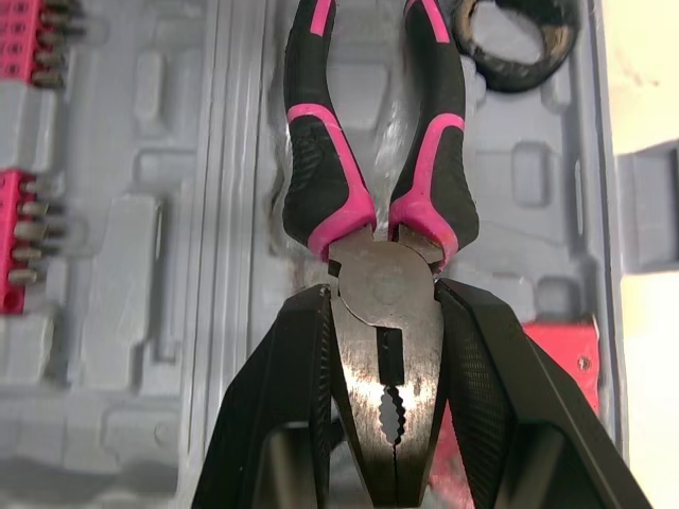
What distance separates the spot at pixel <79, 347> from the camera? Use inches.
5.5

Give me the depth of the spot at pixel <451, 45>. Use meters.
0.129

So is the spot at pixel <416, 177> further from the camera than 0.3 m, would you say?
no

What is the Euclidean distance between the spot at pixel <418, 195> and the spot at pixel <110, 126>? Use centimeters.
12.5

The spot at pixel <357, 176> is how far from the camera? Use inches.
4.3

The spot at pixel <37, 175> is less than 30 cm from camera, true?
yes

